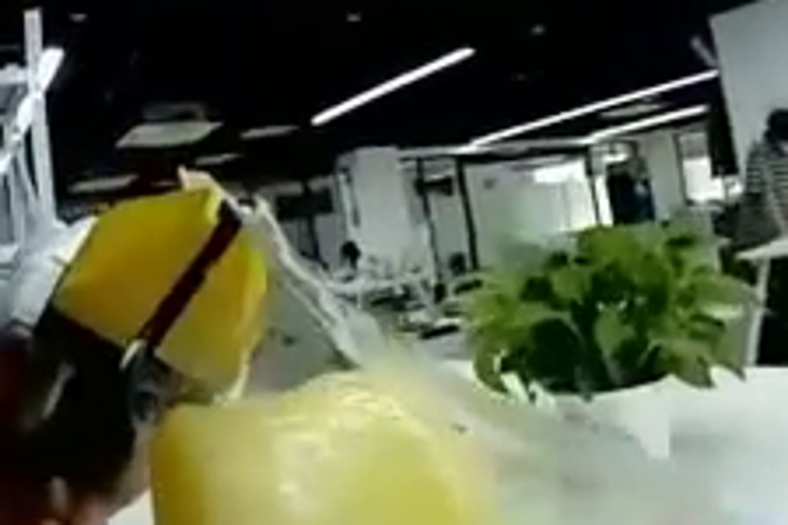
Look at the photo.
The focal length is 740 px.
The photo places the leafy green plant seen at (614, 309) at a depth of 781 mm.
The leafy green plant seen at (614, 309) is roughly 187 mm across.
